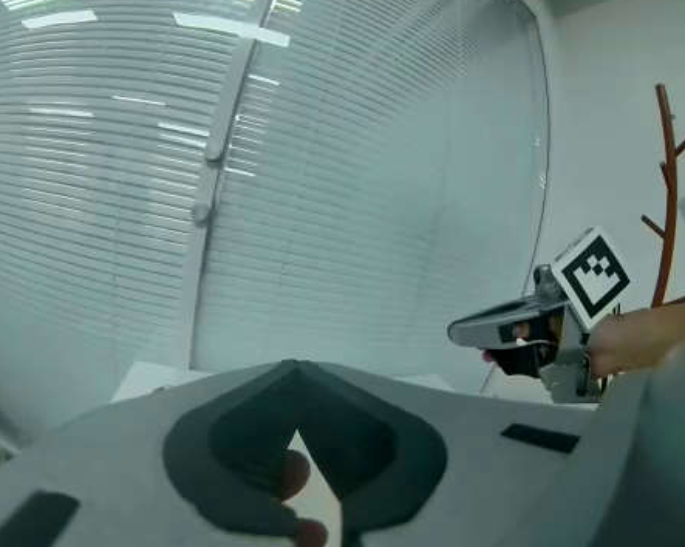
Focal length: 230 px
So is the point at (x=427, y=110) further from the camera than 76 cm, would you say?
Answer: nope
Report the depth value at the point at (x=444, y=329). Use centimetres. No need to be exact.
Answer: 70 cm
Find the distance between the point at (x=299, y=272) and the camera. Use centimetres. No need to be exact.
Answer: 47 cm
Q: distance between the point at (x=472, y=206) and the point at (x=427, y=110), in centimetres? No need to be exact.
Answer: 29 cm
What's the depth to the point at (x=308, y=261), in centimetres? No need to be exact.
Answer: 47 cm
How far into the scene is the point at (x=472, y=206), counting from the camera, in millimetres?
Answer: 619 mm
